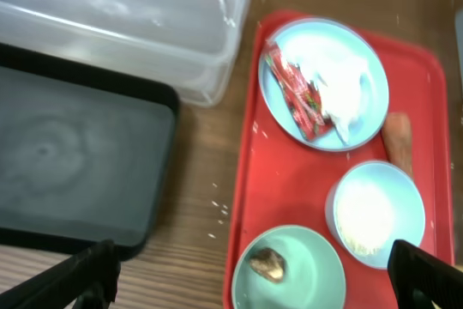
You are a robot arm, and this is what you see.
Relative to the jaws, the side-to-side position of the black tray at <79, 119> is twenty centimetres to the left.
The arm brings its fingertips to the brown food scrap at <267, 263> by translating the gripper one centimetre to the right, fifteen centimetres down and fourteen centimetres forward.
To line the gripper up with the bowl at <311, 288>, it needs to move six centimetres to the right.
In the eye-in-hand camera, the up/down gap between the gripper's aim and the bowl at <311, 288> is twenty-one centimetres down.
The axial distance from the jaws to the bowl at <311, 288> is fifteen centimetres.
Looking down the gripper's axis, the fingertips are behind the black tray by twenty-two centimetres.
